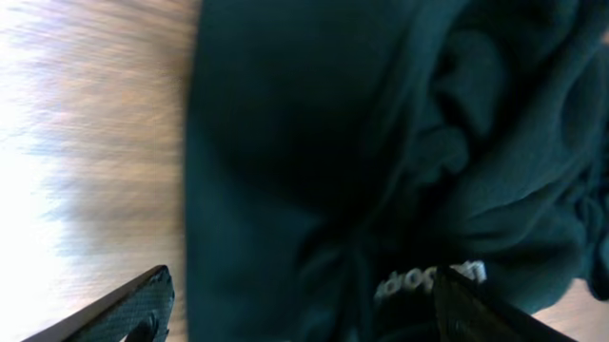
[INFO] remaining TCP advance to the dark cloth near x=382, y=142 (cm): 5
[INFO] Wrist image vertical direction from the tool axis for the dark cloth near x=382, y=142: up
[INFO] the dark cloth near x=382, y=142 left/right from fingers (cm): 3 to the right
